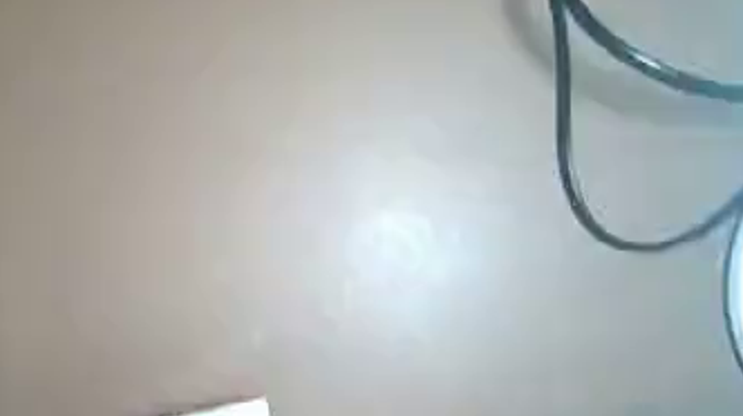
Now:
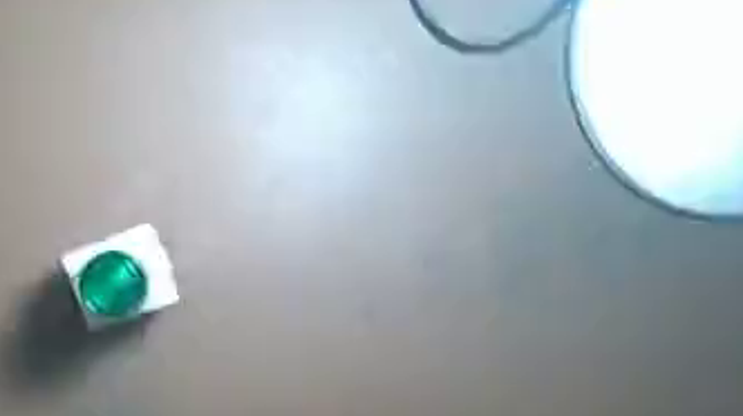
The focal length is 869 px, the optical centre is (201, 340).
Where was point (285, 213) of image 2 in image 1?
[401, 394]
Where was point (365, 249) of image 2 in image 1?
out of view
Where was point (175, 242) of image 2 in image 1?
[285, 414]
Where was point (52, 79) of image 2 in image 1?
[171, 217]
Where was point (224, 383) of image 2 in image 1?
out of view
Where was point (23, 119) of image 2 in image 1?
[133, 255]
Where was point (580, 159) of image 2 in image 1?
[728, 379]
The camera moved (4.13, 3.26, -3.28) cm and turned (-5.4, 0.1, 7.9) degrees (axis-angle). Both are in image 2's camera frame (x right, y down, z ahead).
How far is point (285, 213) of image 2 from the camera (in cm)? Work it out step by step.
Match in image 1: (401, 394)
Lens distortion: small
Corrected for the turn = (401, 394) rotated by (5.4, -0.1, -7.9) degrees = (399, 284)
Shift in x = 399 - 285 = 114 px
Pixels from centre = 399 - 201 = 198 px
Depth = (focal length · move right - pixels from centre · move ahead) / shift = (869 · 4.13 - 198 · (-3.28)) / 114 = (3588.97 - (-649.44)) / 114 = 4238.41 / 114 = 37.2 cm
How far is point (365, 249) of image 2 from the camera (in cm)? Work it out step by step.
Match in image 1: out of view, so can't triangulate
Depth by eye ≈ 37.1 cm
